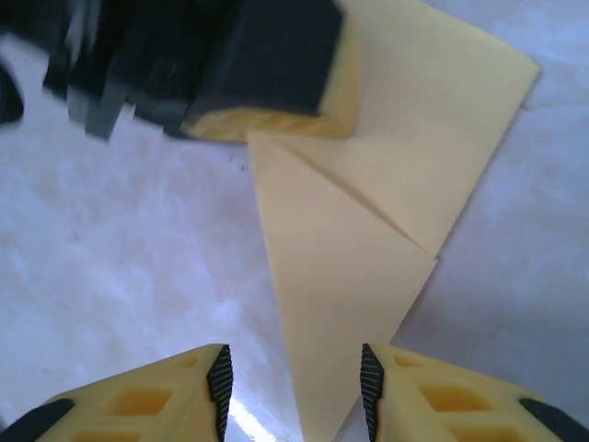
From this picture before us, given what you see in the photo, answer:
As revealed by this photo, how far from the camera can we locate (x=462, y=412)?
0.060 metres

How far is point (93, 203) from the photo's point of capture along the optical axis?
0.681 feet

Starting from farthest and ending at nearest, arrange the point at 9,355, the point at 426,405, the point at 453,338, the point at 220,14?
1. the point at 9,355
2. the point at 453,338
3. the point at 220,14
4. the point at 426,405

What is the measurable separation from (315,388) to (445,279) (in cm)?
6.9

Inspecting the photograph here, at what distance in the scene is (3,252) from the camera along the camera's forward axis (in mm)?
215

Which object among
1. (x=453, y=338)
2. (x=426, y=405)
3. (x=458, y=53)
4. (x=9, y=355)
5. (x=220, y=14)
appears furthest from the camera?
(x=9, y=355)

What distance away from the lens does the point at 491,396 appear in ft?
0.212

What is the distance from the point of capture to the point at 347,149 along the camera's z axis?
0.526ft

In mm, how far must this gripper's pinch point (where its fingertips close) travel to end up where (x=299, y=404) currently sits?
63

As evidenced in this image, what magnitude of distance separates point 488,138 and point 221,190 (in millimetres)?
128

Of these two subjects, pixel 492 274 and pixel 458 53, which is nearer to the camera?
pixel 492 274

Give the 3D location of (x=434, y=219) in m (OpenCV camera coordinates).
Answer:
(0.060, -0.002, 0.154)

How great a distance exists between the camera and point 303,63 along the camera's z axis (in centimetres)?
10.5

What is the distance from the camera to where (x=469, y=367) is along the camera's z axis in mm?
136

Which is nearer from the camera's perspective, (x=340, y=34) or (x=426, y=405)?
(x=426, y=405)

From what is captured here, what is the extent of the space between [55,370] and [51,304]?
3.5 cm

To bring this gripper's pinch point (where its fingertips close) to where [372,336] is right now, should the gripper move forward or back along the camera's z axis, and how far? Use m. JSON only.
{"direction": "forward", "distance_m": 0.053}

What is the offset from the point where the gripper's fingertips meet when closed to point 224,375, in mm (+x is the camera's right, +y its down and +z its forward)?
(-19, 4, 2)

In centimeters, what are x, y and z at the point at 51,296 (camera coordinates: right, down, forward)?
(-13.3, 3.9, 19.6)

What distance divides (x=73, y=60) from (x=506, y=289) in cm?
16.3

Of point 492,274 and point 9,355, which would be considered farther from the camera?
point 9,355

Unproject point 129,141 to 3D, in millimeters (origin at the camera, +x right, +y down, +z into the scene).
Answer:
(-98, -50, 214)

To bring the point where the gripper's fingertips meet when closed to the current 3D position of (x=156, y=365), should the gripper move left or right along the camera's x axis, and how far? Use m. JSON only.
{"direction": "left", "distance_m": 0.031}

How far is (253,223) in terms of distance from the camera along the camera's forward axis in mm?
177

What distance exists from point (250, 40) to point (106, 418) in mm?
92

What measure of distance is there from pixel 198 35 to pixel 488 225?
0.128 meters

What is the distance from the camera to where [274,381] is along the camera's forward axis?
153 millimetres
